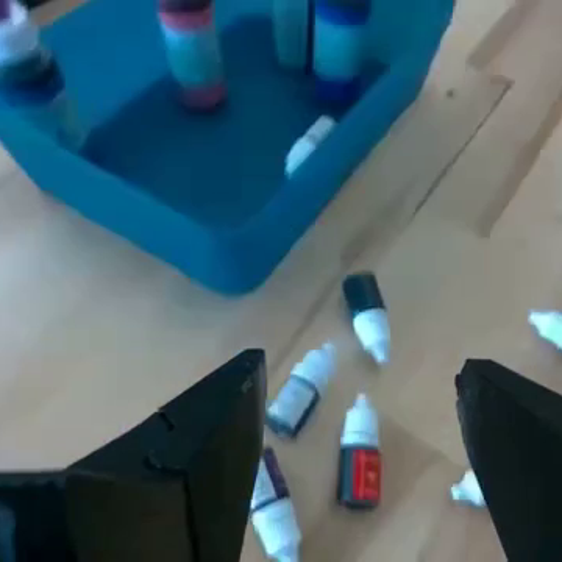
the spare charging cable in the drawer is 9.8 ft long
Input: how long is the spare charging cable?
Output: the spare charging cable is 9.8 ft long.
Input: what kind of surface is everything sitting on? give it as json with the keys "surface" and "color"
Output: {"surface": "wood", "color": "light tan"}
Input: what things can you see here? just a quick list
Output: blue bin, small dropper bottles, larger bottles, black gripper fingers
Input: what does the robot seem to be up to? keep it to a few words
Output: picking up small bottles, maybe to bin them
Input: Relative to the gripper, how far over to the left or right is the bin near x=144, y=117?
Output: Left 0.137 m
